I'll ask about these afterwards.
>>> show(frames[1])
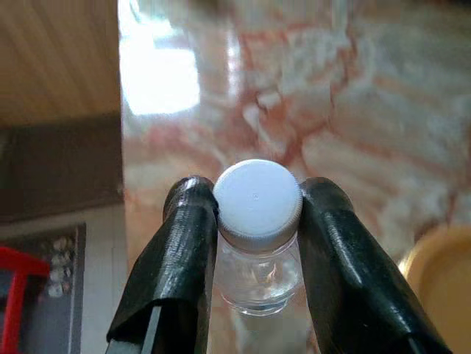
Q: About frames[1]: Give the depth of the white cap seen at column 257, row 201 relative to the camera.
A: 9.3 cm.
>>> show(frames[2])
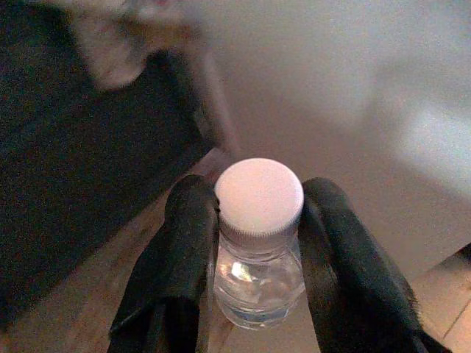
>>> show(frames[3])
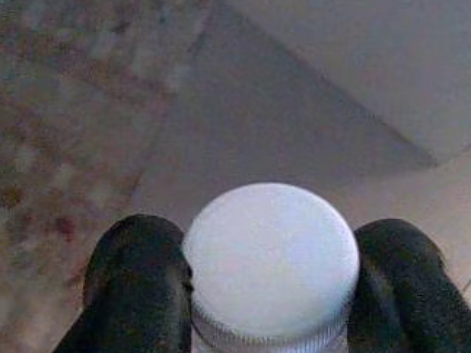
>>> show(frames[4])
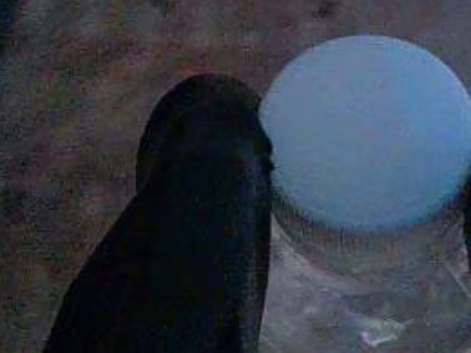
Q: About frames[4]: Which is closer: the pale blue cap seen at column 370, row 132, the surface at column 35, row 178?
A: The pale blue cap seen at column 370, row 132.
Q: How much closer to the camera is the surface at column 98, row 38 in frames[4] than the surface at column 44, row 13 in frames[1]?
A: 24.1 cm.
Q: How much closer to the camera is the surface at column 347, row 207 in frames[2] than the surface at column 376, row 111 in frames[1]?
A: 25.7 cm.
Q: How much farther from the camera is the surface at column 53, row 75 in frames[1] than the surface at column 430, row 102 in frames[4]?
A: 100.9 cm.
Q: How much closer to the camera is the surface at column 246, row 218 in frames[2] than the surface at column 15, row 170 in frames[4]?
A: 60.9 cm.
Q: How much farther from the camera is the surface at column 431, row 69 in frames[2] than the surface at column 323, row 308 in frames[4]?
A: 9.3 cm.
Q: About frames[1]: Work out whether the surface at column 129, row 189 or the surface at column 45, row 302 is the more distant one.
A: The surface at column 45, row 302.
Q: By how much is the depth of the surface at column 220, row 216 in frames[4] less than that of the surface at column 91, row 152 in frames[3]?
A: 62.6 cm.
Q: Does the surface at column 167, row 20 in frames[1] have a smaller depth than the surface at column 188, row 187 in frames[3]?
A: Yes.
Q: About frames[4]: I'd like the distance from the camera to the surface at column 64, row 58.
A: 68.2 cm.
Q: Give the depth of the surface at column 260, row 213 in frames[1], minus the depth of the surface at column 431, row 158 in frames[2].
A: -17.5 cm.
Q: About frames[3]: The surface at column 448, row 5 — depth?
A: 42.9 cm.
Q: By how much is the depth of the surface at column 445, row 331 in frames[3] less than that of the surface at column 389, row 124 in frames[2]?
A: 19.8 cm.
